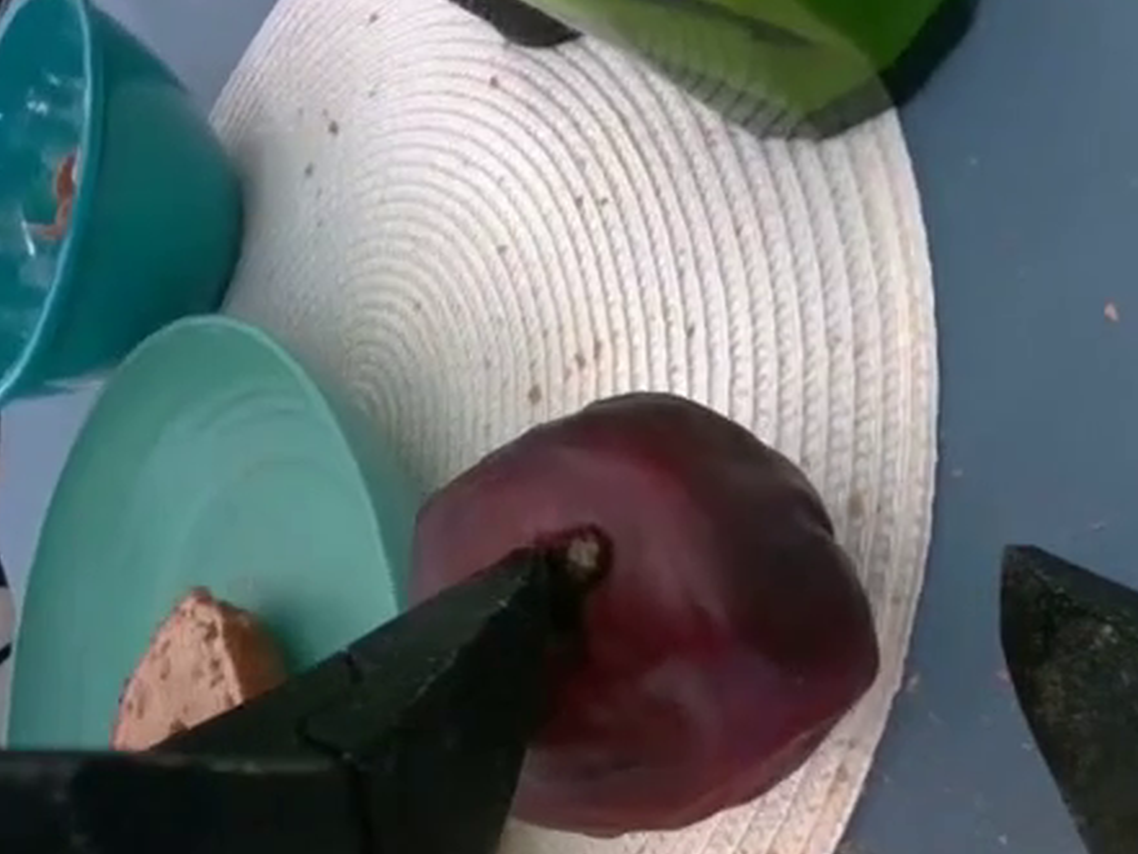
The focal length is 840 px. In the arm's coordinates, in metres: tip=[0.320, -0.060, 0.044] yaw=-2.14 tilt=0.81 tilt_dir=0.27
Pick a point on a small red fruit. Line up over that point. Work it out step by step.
Small red fruit: at (664, 610)
Where the gripper would land: (771, 578)
Error right in the image ≈ -0.004 m
Error up in the image ≈ -0.003 m
Image right, in the arm's axes = (cos(yaw), sin(yaw)) = (cos(-2.14), sin(-2.14)) = (-0.539, -0.842)
Image up, in the arm's axes = (-sin(yaw), cos(yaw)) = (0.842, -0.539)
Move = error right × image right + error up × image up = -0.004 × (-0.539, -0.842) + (-0.003) × (0.842, -0.539) = (0.000, 0.005) m
New position = tip + move = (0.320, -0.060) + (0.000, 0.005) = (0.320, -0.055) m
Distance to move = √(0.000² + 0.005²) = 0.005 m
Already lined up (within 0.02 m)? 0.005 < 0.02, so yes
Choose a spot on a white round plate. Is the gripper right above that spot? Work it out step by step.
White round plate: at (610, 274)
Where the gripper would land: (771, 578)
Error right in the image ≈ -0.074 m
Error up in the image ≈ 0.070 m
Image right, in the arm's axes = (cos(yaw), sin(yaw)) = (cos(-2.14), sin(-2.14)) = (-0.539, -0.842)
Image up, in the arm's axes = (-sin(yaw), cos(yaw)) = (0.842, -0.539)
Move = error right × image right + error up × image up = -0.074 × (-0.539, -0.842) + 0.070 × (0.842, -0.539) = (0.099, 0.025) m
New position = tip + move = (0.320, -0.060) + (0.099, 0.025) = (0.419, -0.035) m
Distance to move = √(0.099² + 0.025²) = 0.102 m
Lined up (within 0.02 m)? 0.102 ≥ 0.02, so no
